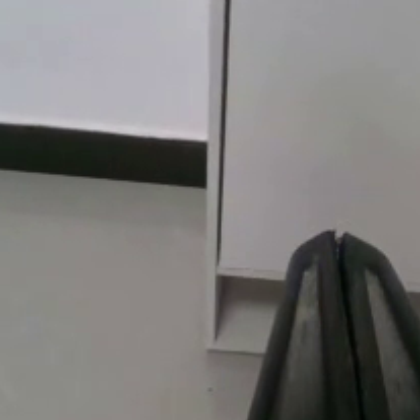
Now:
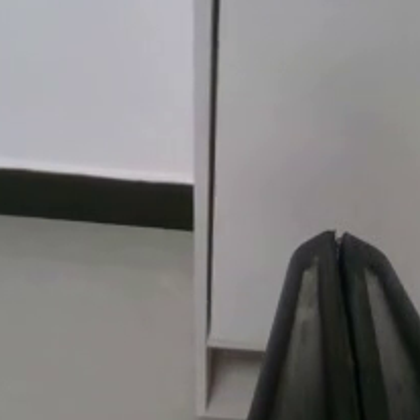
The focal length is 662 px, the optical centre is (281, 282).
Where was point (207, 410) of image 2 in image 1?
[216, 343]
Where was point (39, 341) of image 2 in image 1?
[60, 283]
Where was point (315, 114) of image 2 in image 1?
[319, 41]
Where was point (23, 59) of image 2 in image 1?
[46, 19]
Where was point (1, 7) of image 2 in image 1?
out of view
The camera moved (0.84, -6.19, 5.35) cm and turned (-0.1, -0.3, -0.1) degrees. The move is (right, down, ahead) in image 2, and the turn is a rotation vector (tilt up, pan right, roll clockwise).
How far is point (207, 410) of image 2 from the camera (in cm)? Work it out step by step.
In image 1: (216, 343)
Lens distortion: small
With the camera's turn undone = (216, 343) rotated by (0.1, 0.3, 0.1) degrees = (219, 342)
Disparity in y = 342 - 410 = -68 px
Pixels from centre = 342 - 282 = 60 px
Depth = (focal length * move down - pixels from centre * move ahead) / disparity = (662 * (-6.19) - 60 * 5.35) / (-68) = (-4097.78 - 321) / (-68) = -4418.78 / (-68) = 65.0 cm
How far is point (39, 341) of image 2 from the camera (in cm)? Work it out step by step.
In image 1: (60, 283)
Lens distortion: small
With the camera's turn undone = (60, 283) rotated by (0.1, 0.3, 0.1) degrees = (64, 281)
Disparity in y = 281 - 341 = -60 px
Pixels from centre = 281 - 282 = -1 px
Depth = (focal length * move down - pixels from centre * move ahead) / disparity = (662 * (-6.19) - (-1) * 5.35) / (-60) = (-4097.78 - (-5.35)) / (-60) = -4092.43 / (-60) = 68.2 cm
